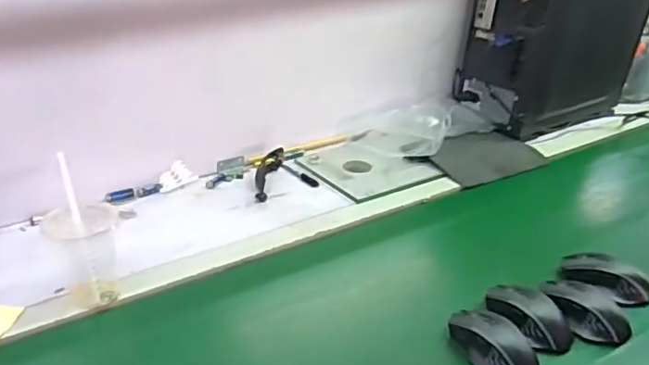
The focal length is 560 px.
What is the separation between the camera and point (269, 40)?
1.088 meters

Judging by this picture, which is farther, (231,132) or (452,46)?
(452,46)

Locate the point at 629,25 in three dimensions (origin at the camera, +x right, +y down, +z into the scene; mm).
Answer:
(621, -315, 1297)

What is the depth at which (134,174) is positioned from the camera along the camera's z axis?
101.7 centimetres

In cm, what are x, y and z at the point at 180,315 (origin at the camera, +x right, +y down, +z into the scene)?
(-20.9, 19.1, 76.8)

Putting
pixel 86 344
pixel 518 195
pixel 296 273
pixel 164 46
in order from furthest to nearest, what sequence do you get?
pixel 518 195
pixel 164 46
pixel 296 273
pixel 86 344

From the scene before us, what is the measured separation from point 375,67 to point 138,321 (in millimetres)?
759

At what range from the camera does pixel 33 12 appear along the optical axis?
80.5cm

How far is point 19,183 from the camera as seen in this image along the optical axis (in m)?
0.874

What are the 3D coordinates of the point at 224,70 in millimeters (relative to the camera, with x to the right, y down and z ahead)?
(-191, -204, 1061)

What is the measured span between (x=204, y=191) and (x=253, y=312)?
31.5cm

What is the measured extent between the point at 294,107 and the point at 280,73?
7.6 centimetres

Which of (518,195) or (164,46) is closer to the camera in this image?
(164,46)

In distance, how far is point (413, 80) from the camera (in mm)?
1313

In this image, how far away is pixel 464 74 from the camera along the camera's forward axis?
132.2 cm

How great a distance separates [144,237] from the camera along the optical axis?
0.872m

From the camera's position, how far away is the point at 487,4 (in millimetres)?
1253

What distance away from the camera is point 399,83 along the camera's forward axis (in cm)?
129.7

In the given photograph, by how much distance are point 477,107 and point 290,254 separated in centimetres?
66.3

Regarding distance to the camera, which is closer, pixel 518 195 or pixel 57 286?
pixel 57 286

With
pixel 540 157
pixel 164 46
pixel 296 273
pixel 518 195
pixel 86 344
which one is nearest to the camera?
pixel 86 344

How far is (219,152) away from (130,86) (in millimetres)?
214

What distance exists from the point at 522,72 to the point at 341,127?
1.221ft
